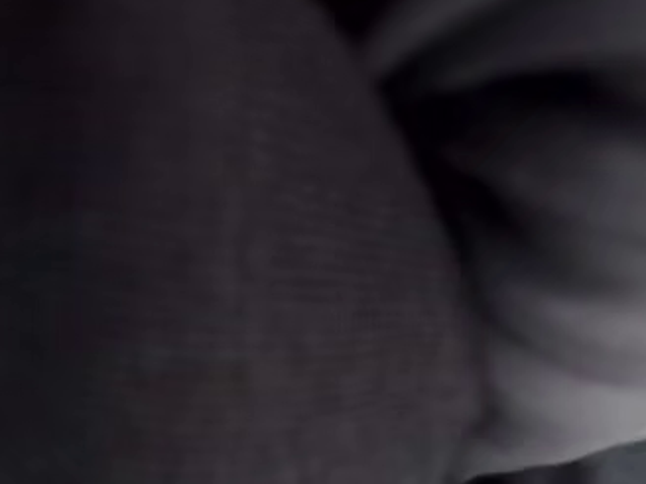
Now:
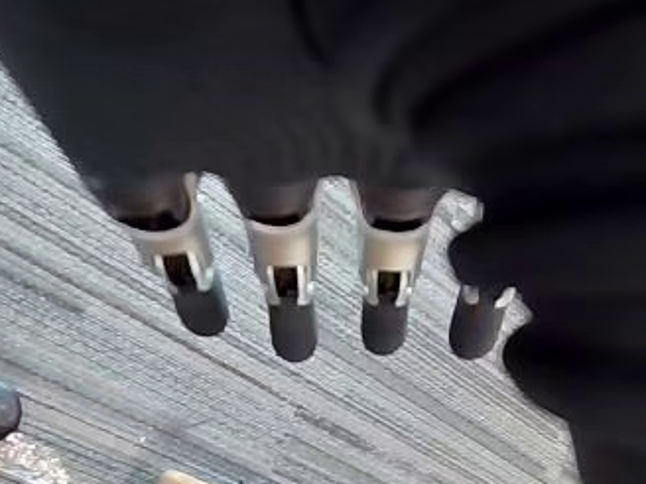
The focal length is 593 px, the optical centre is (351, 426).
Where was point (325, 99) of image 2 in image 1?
moved
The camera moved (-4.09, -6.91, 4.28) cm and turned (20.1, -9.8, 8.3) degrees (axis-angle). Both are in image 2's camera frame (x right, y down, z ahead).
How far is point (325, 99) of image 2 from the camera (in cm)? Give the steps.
Same point in image 1: it moved, so can't triangulate
Depth ≈ 6.2 cm
